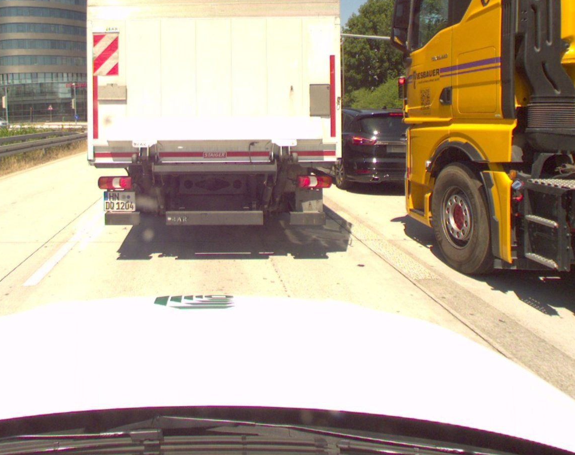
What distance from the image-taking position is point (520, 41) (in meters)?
4.20

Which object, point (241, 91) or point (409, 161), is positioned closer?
point (241, 91)

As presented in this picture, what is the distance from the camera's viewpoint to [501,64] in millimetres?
4236

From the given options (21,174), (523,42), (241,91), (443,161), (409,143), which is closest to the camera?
(523,42)

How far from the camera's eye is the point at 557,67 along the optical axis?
449 cm

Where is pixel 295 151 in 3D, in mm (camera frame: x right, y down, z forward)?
(47, -760, 4977)

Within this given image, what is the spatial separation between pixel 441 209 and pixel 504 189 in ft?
3.38

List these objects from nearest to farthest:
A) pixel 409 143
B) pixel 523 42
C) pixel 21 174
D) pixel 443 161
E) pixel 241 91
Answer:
pixel 523 42 < pixel 241 91 < pixel 443 161 < pixel 409 143 < pixel 21 174

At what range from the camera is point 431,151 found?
222 inches

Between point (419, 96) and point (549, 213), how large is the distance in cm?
214

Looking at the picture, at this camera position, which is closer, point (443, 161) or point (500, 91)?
point (500, 91)

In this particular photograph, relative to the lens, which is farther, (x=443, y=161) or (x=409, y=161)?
(x=409, y=161)

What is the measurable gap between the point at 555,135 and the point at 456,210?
1.20 metres

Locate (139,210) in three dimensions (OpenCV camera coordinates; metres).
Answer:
(-1.66, -0.17, 5.26)

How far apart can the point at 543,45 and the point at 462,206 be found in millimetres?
1576

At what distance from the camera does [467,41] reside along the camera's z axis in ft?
15.4

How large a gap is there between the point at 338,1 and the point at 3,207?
247 inches

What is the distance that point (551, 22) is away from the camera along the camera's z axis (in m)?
4.22

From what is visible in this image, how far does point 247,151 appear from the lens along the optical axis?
4.87m

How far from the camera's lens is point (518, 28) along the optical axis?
165 inches

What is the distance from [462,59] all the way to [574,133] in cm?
111

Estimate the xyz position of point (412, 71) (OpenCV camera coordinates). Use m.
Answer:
(1.42, -1.82, 5.86)

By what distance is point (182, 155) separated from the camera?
188 inches
